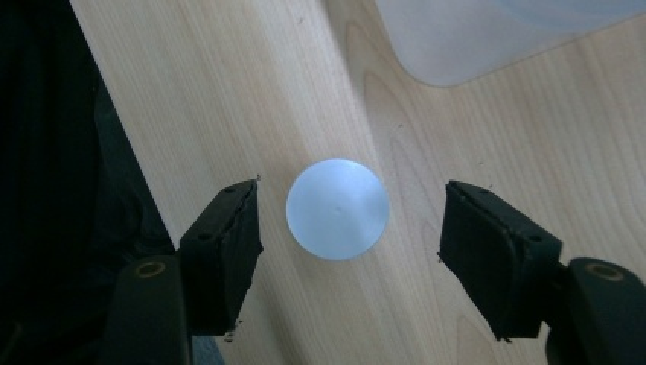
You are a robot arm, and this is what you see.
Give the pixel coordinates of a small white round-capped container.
column 338, row 207
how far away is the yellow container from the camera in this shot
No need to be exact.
I'd need a view that shows the yellow container, and this one doesn't.
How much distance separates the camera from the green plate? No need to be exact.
This photo doesn't show any green plate.
